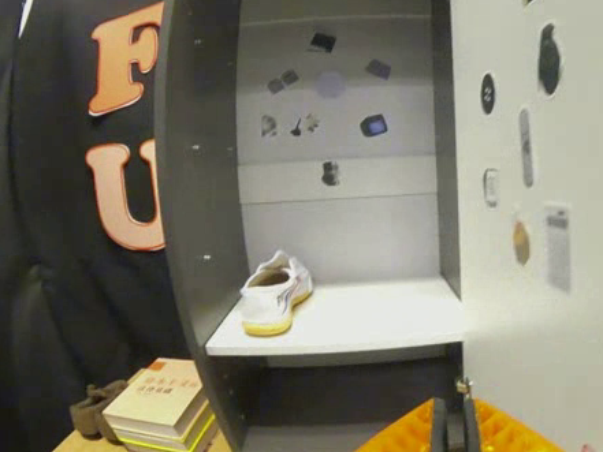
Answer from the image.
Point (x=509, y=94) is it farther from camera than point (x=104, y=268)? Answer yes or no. No
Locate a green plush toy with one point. This photo doesn't show any green plush toy.
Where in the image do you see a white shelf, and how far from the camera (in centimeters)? (x=367, y=318), 60.7 centimeters
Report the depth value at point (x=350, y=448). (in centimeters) Approximately 55.8 centimeters
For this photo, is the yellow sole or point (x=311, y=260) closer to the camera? The yellow sole
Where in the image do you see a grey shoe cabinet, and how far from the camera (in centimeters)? (x=201, y=160), 62.9 centimeters
